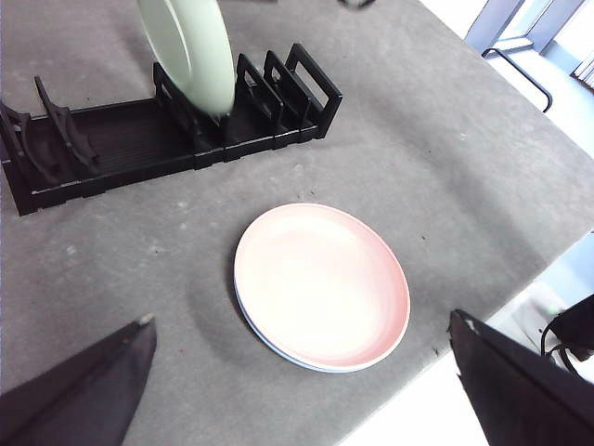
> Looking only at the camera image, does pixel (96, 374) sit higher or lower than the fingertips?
In the camera image, pixel (96, 374) appears lower than the fingertips.
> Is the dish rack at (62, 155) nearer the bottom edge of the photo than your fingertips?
No.
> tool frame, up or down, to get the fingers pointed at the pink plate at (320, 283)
The gripper should go down.
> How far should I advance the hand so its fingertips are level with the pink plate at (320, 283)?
About 0.326 meters, forward only.
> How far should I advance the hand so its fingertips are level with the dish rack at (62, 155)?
About 0.355 meters, forward only.
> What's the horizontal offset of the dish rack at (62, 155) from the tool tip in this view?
Just about 0.265 meters left.
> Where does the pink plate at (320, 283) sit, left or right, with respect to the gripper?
Right!
